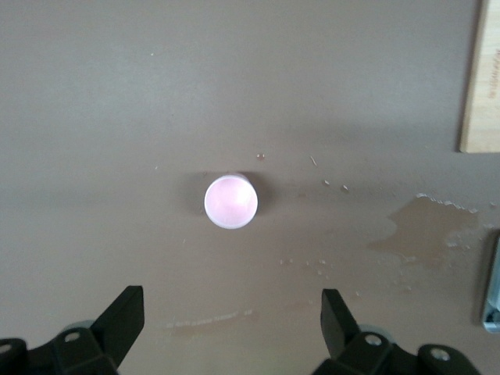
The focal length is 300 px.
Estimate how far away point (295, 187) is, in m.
0.52
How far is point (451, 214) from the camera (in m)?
0.53
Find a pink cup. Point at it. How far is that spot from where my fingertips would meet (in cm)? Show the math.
Where the fingertips would meet: pixel (233, 305), depth ≈ 16.4 cm
Pink cup: pixel (231, 201), depth ≈ 44.8 cm
Forward = object depth - fingertip depth = 44.8 - 16.4 = 28.4 cm
Right of the fingertips ≈ -2.0 cm
Down from the fingertips ≈ -4.7 cm
Distance = √(forward² + right² + down²) = √(28.4² + (-2.0)² + (-4.7)²) = 28.9 cm
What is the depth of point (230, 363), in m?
0.61
